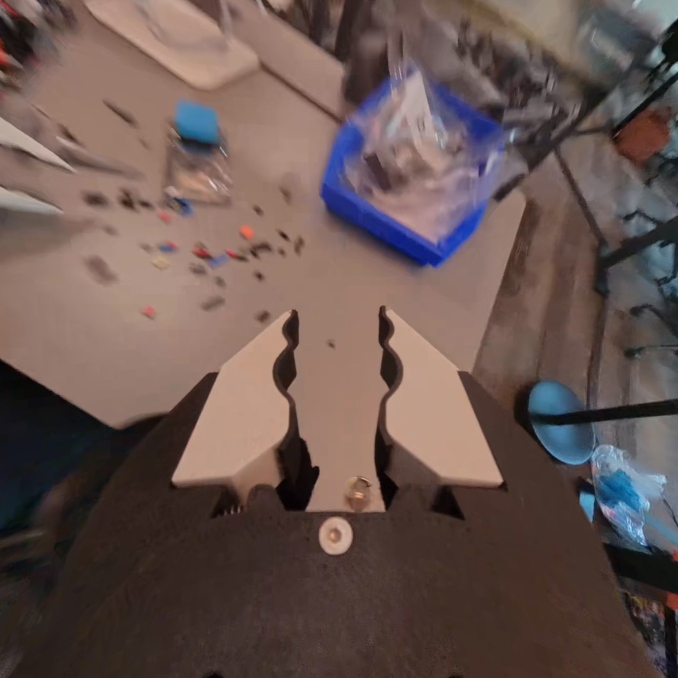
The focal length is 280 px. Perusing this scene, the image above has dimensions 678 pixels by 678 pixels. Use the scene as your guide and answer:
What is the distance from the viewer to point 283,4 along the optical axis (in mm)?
382

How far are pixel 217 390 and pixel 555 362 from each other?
1843mm

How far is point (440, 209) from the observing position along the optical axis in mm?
402

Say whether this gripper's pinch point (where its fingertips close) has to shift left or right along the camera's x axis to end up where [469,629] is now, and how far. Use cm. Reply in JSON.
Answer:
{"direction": "right", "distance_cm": 1.8}

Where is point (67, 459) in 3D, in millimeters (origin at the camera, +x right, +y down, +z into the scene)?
(-348, 154, 365)

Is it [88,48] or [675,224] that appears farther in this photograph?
[675,224]

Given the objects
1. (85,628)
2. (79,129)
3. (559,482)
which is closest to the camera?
(85,628)

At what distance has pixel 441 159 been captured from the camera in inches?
16.49

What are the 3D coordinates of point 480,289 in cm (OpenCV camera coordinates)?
(23.5, -8.2, 47.2)

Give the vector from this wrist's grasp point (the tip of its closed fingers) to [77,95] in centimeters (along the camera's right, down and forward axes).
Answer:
(-35.2, -31.3, 23.0)

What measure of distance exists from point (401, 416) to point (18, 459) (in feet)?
1.560

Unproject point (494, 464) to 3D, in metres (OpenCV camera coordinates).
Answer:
(0.036, 0.029, 0.065)

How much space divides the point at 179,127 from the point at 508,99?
50.4 centimetres

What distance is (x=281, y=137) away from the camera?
1.540 ft

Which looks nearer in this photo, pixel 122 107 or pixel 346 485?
pixel 346 485

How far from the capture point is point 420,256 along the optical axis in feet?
1.361

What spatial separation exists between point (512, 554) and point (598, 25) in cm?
62.5

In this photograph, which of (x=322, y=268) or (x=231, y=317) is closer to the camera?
(x=231, y=317)

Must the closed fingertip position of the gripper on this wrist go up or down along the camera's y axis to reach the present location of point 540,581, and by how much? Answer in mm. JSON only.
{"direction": "down", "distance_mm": 53}

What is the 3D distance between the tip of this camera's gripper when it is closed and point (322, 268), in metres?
0.258

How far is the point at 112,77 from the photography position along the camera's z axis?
41.1 centimetres

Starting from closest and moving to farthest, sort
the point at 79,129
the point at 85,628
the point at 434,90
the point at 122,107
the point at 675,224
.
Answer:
1. the point at 85,628
2. the point at 79,129
3. the point at 122,107
4. the point at 434,90
5. the point at 675,224

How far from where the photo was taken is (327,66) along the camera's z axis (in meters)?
0.588

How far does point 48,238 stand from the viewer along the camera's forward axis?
304 mm

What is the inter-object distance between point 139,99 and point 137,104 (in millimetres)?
12

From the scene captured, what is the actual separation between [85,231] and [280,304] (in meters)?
0.228

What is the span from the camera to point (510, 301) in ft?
5.142
